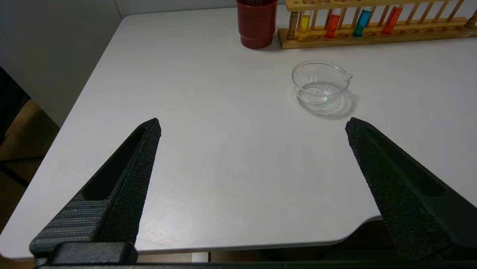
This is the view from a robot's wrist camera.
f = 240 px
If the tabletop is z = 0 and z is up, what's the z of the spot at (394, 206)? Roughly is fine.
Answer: 193 mm
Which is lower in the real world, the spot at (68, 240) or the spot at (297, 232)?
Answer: the spot at (297, 232)
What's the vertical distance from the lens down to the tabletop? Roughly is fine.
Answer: 279 mm
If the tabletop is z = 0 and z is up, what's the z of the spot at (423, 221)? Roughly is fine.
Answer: 204 mm
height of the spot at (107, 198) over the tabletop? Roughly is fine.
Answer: 210 mm
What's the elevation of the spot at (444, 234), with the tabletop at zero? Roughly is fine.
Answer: 209 mm
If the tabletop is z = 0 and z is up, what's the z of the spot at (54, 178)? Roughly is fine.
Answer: 0 mm
